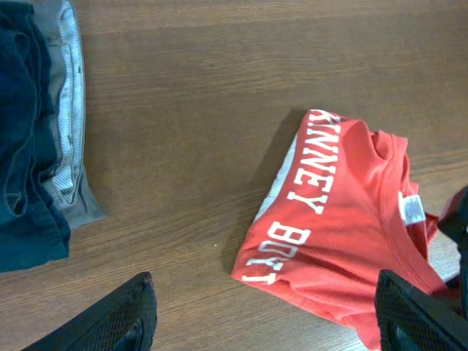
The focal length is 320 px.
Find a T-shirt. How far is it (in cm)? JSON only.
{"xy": [331, 234], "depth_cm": 35.1}
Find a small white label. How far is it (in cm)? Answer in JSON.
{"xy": [410, 206], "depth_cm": 38.0}
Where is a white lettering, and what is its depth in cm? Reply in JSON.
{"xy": [292, 195], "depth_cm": 35.0}
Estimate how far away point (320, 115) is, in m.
0.395
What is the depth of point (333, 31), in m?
0.478
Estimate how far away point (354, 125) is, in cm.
38.1
